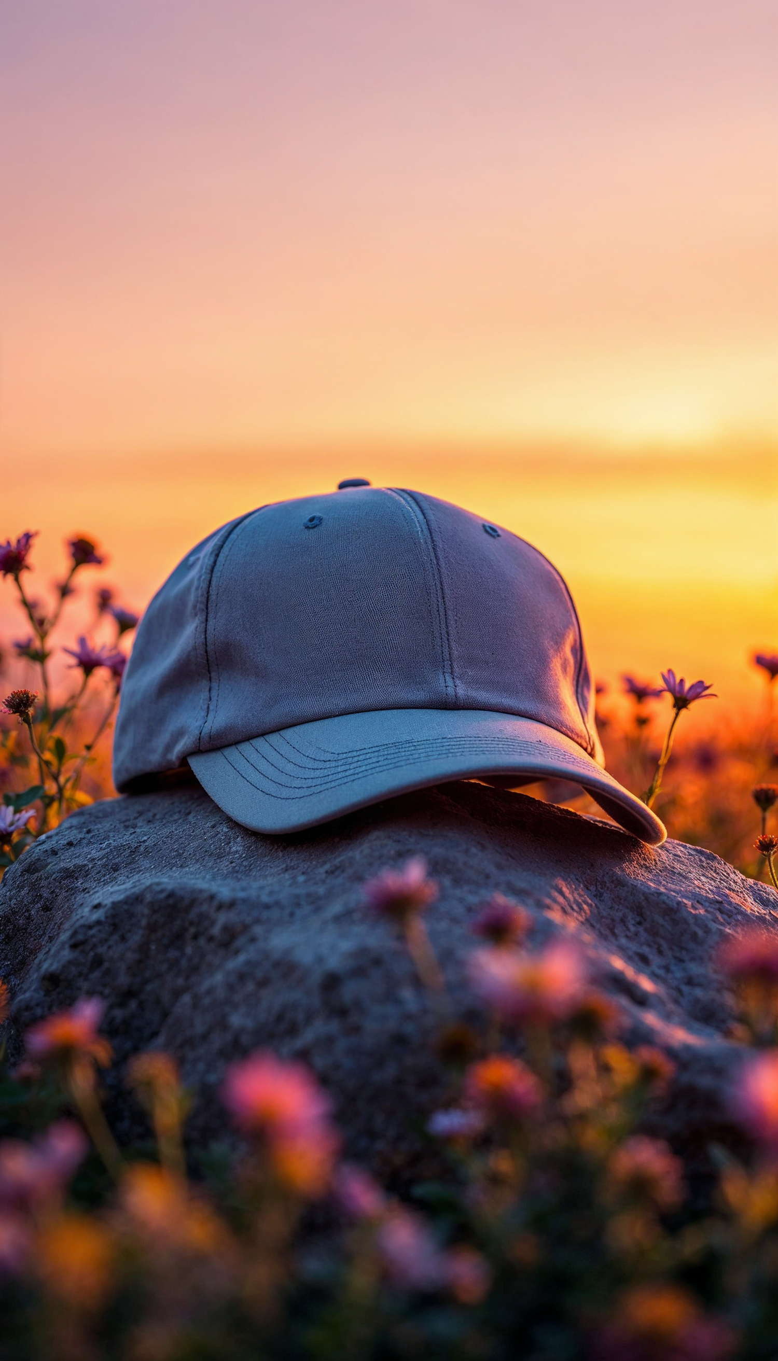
<question>What is the depth value of the cap brim, in meters? No need to be exact.</question>
<answer>0.58 m</answer>
<question>Which of the wildflower seen at (x=283, y=1118) and the green stem seen at (x=661, y=762) is the camera farther from?</question>
<answer>the green stem</answer>
<question>What's nearer the camera in this picture, the flower stem seen at (x=427, y=964) or point (x=258, y=916)?</question>
<answer>the flower stem seen at (x=427, y=964)</answer>
